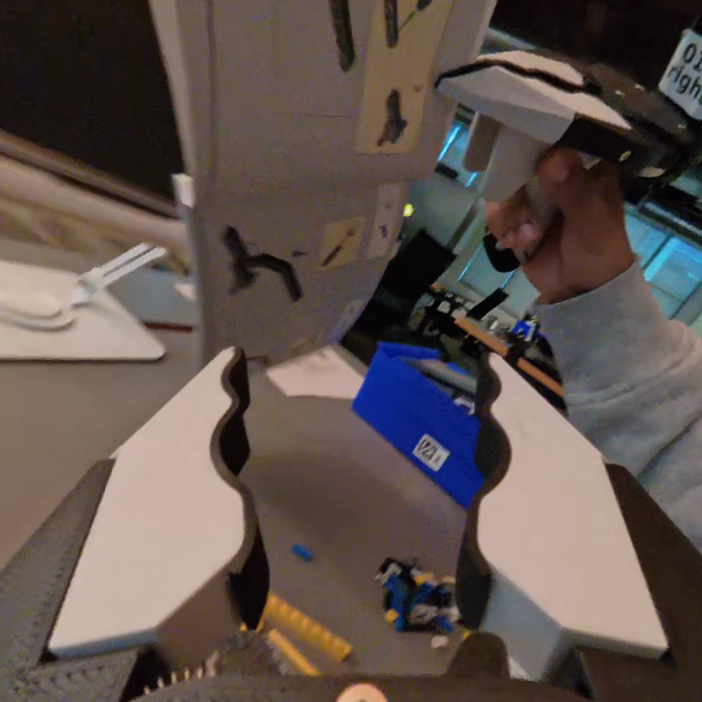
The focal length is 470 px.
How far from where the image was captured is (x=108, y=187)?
359 mm

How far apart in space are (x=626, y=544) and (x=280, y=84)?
180mm

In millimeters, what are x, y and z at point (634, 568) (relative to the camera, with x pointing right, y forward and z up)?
(43, 65, -33)

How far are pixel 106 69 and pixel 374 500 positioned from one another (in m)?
0.414

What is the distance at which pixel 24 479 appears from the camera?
0.283 m

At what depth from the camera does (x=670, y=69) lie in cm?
27.9

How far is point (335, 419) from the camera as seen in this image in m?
0.593

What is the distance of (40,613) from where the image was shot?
62 mm

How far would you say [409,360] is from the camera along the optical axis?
670 millimetres

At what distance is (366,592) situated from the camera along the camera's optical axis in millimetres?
342

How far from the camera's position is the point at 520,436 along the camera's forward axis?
9.4cm

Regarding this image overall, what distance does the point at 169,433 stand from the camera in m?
0.097

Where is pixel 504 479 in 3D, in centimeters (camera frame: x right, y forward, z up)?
(2.9, 8.3, -2.4)

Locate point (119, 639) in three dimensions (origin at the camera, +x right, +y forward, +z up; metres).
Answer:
(-0.030, 0.058, -0.038)
